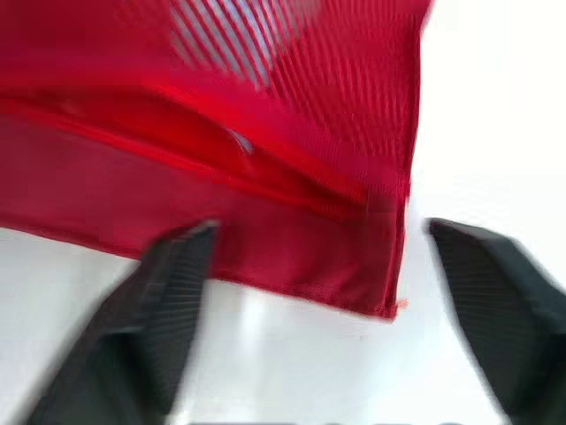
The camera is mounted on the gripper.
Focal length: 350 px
How far is the point at [311, 298] from where the picture was taken?
(A) 5.5 cm
(B) 11.4 cm
B
Which lies at a shorter distance from the camera: the point at [274, 315] or the point at [386, 84]?
(A) the point at [386, 84]
(B) the point at [274, 315]
B
Depth of the point at [465, 268] from the viewer?
(A) 8.4 cm
(B) 24.7 cm
(C) 14.4 cm
(D) 4.9 cm
A
does the point at [484, 251] exceed 4 cm in distance from the camera
(A) No
(B) Yes
B
How far off is the point at [250, 204] from whoever took this picture?
(A) 7.3 cm
(B) 19.1 cm
(C) 11.8 cm
(D) 4.5 cm
C
Does the point at [271, 295] sit beyond the 5 cm mark from the camera?
(A) Yes
(B) No
A
